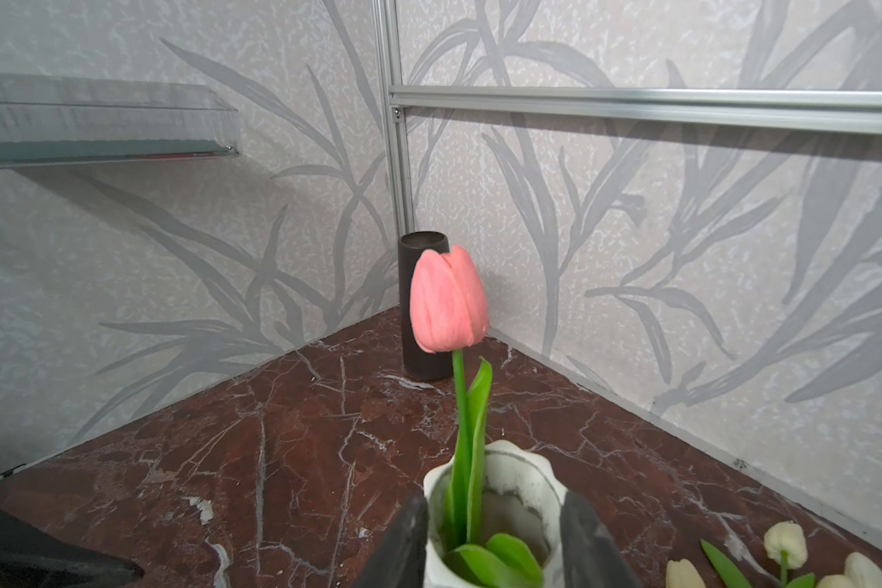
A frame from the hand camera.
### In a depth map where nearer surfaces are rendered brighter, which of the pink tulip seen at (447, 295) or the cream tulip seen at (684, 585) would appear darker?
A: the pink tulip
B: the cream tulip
B

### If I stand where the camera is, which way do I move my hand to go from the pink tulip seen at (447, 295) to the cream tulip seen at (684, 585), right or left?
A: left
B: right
B

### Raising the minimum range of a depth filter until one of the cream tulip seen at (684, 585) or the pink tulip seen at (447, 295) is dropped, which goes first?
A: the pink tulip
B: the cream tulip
A

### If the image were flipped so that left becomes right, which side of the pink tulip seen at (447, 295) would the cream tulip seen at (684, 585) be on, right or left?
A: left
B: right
A

